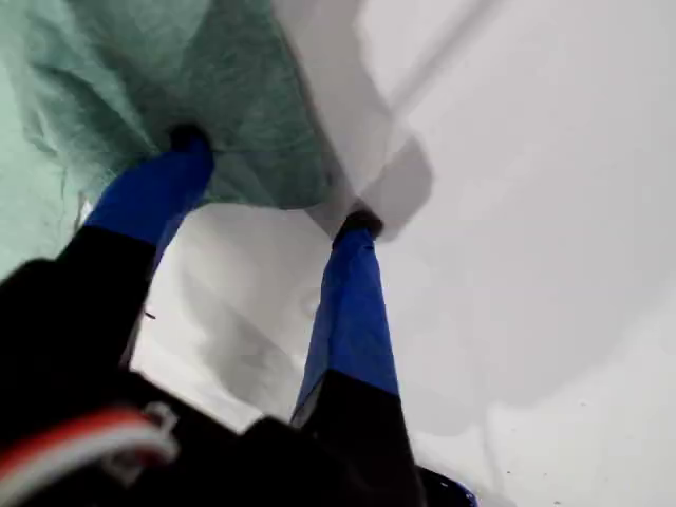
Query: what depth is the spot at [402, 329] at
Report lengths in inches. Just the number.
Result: 8.8
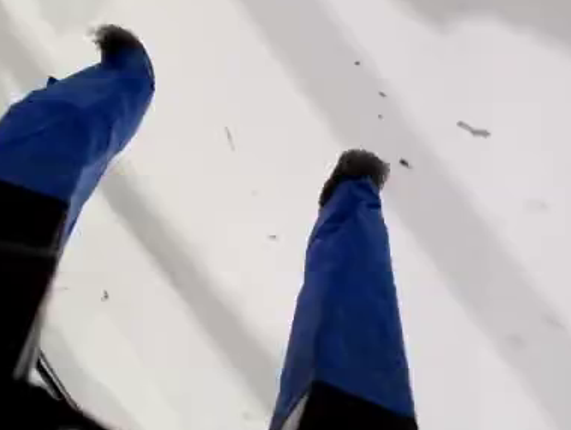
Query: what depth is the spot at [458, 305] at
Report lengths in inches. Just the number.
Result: 10.9
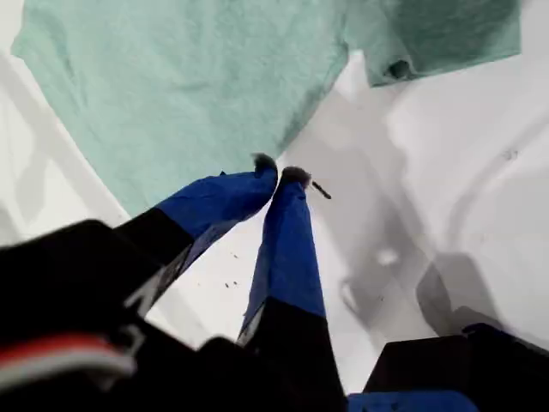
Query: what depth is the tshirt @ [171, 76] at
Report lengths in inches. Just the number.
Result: 12.2
